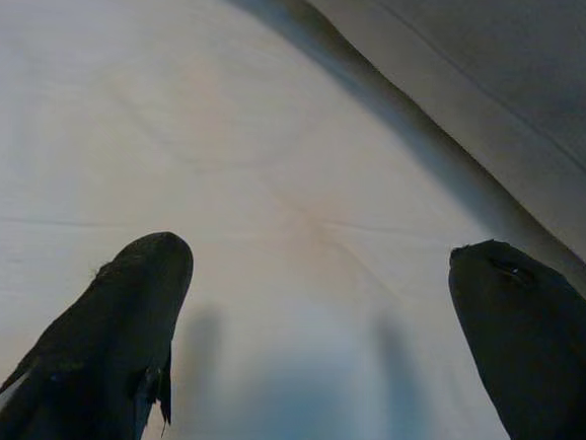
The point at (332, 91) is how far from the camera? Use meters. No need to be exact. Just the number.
0.25
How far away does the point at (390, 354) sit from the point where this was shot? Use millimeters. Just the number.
180
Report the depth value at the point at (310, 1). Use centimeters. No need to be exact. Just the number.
22
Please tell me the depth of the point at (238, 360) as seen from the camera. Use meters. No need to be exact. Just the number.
0.17
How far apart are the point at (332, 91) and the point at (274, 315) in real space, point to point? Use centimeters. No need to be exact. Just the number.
14
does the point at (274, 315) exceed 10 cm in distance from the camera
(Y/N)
Y.
